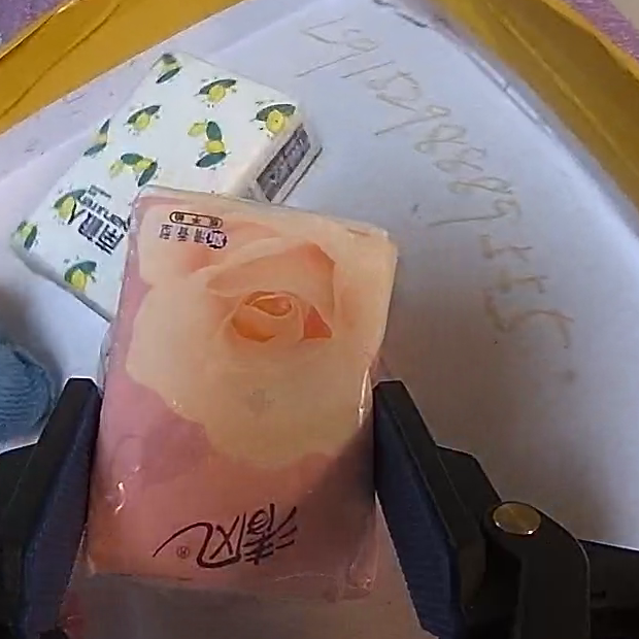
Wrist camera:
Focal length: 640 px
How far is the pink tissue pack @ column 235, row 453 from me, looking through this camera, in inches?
4.1 inches

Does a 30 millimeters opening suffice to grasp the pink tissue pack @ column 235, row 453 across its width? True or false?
false

